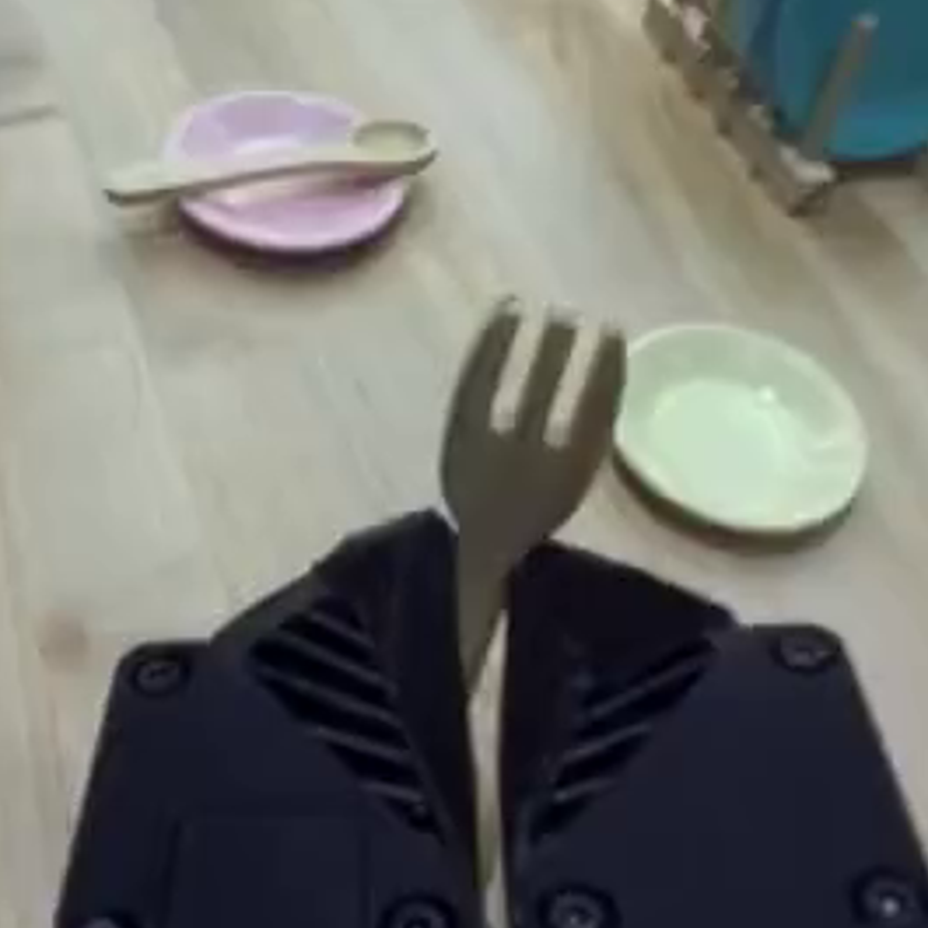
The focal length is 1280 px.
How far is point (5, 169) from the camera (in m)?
0.410
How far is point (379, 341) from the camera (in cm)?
39.0
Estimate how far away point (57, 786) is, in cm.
28.5
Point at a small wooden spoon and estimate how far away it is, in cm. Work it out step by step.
Pixel: (383, 152)
Opposite edges: (105, 178), (432, 143)
Size in the image = sqrt((432 - 105)**2 + (178 - 143)**2) = 329 px
Physical size ~ 10.8 cm
Distance from the camera = focal length * physical size / size in the image = 1280 * 10.8 / 329 = 42.0 cm
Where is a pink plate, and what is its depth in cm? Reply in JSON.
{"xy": [292, 215], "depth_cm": 41.1}
